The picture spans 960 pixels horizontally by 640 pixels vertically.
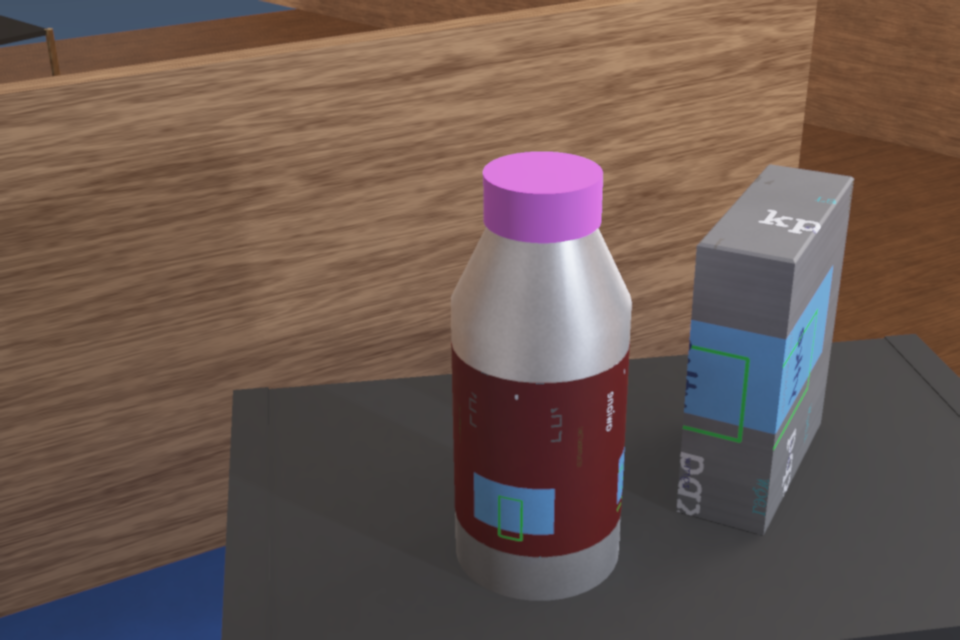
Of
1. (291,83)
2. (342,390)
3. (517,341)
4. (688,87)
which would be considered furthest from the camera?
(688,87)

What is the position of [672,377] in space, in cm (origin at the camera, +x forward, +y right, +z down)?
(45.5, 7.0, 2.1)

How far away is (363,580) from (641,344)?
613 mm

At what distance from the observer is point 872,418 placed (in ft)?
1.408

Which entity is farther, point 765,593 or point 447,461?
point 447,461

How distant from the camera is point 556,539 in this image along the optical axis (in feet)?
1.103

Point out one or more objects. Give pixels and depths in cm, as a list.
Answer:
- bottle [539, 384]: 31.4 cm

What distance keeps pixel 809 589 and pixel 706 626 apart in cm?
3.5

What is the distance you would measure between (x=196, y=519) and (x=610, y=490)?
524 millimetres

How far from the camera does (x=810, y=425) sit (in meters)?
0.406

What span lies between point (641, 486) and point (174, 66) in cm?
41.5

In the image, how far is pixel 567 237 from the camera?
30.7 cm

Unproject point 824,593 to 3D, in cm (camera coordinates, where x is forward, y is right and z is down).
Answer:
(34.7, 9.6, 7.6)

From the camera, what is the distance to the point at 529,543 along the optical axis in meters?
0.337

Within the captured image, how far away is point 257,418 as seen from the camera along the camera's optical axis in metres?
0.432

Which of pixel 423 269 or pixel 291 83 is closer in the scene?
pixel 291 83

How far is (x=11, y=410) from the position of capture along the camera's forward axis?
0.716 meters

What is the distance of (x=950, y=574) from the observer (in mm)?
354
